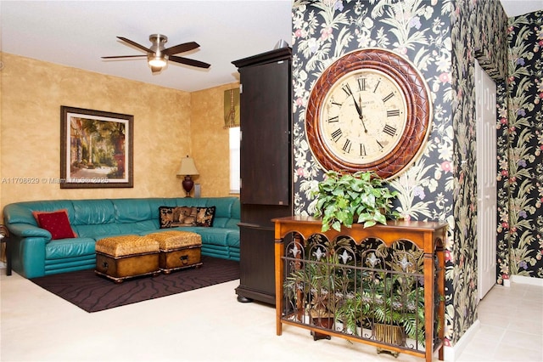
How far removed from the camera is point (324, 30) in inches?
121

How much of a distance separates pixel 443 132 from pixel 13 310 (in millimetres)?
3828

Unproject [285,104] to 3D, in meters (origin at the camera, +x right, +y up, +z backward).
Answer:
(0.12, 0.67, -3.32)

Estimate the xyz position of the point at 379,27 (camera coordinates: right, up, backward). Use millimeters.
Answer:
(791, 1119, -2766)

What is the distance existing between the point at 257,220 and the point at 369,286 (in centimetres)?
126

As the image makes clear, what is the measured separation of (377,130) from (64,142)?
16.2 ft

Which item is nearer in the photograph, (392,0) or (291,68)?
(392,0)

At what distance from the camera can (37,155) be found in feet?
18.0

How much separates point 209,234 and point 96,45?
3037 mm

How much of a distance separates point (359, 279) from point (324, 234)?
1.56ft

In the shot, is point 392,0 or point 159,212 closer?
point 392,0

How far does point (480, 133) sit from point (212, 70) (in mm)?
4012

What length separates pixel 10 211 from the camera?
4984mm

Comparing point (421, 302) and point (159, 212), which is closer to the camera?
point (421, 302)

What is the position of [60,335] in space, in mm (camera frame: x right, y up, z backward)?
(-1567, -1145, -2812)

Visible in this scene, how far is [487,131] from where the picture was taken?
13.0 ft

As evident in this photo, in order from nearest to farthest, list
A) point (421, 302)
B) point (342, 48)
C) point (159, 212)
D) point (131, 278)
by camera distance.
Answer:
point (421, 302)
point (342, 48)
point (131, 278)
point (159, 212)

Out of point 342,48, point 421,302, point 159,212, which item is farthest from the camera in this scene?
point 159,212

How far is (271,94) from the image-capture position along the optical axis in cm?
343

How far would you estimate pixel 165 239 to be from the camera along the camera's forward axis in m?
4.80

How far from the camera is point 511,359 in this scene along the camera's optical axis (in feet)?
8.00

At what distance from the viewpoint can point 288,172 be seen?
3.31 meters

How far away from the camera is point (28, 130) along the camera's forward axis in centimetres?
539
